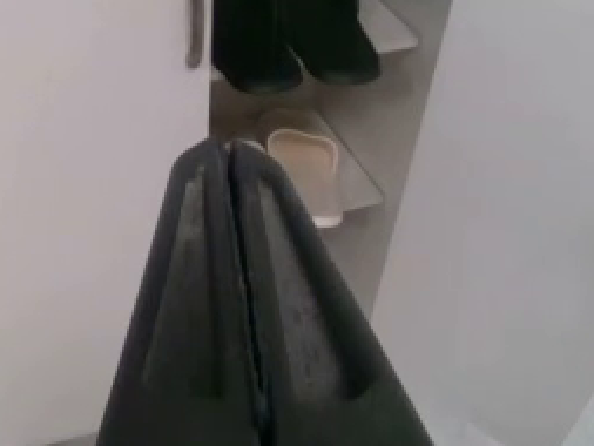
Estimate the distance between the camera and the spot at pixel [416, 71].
742 mm
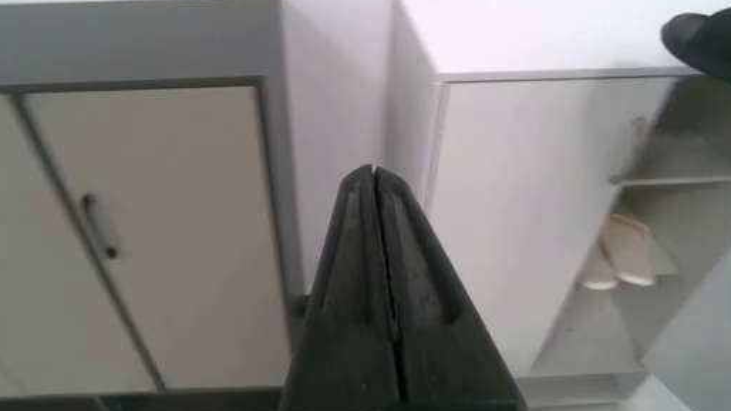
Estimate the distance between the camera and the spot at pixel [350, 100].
753 mm
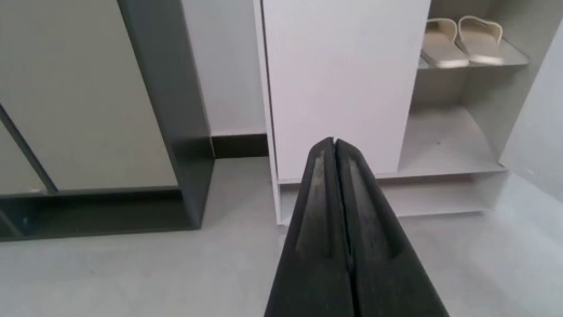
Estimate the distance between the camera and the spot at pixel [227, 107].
864 mm
